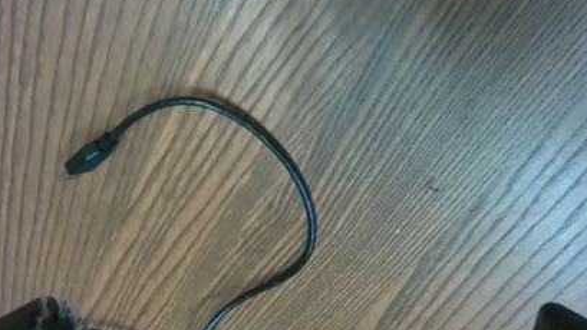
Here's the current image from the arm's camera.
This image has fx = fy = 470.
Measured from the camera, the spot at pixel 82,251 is 328mm away.
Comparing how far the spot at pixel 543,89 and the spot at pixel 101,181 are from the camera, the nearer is the spot at pixel 543,89.
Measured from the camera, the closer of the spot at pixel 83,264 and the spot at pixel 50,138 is the spot at pixel 50,138.
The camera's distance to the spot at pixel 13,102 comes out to 280mm.
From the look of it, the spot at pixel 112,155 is 283mm from the camera.
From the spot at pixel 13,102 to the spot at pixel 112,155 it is 66mm.
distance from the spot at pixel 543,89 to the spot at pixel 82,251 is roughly 303mm
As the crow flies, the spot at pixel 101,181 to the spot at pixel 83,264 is 77mm.
